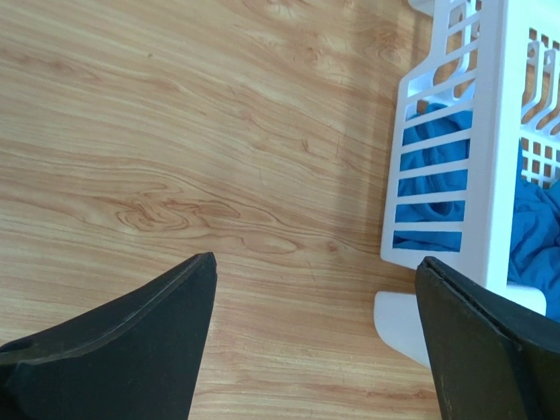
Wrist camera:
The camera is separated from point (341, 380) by 34.6 cm.
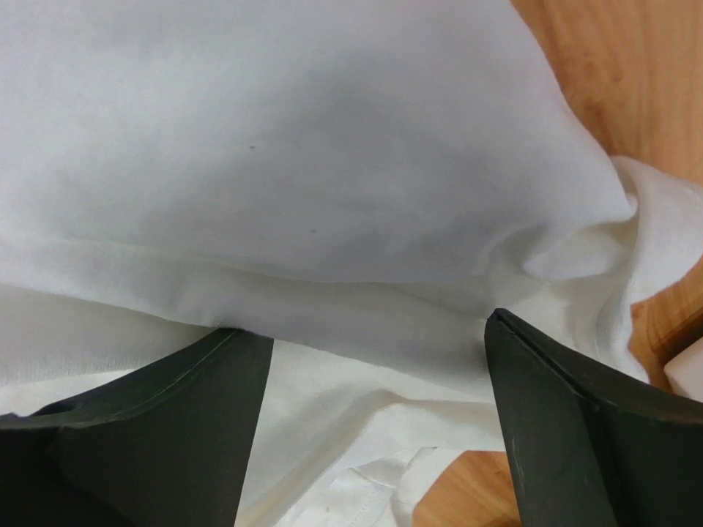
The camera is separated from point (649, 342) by 25.8 cm.
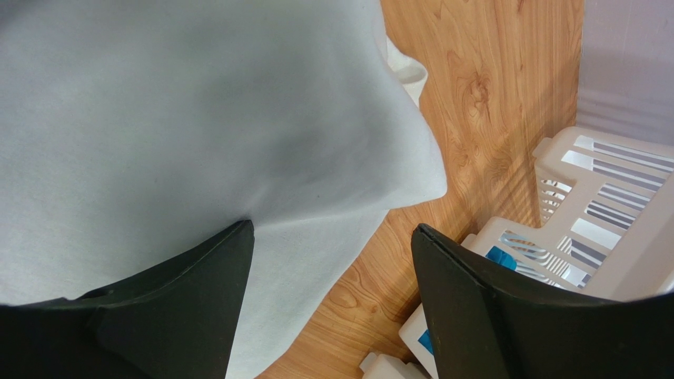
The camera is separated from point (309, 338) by 27.2 cm.
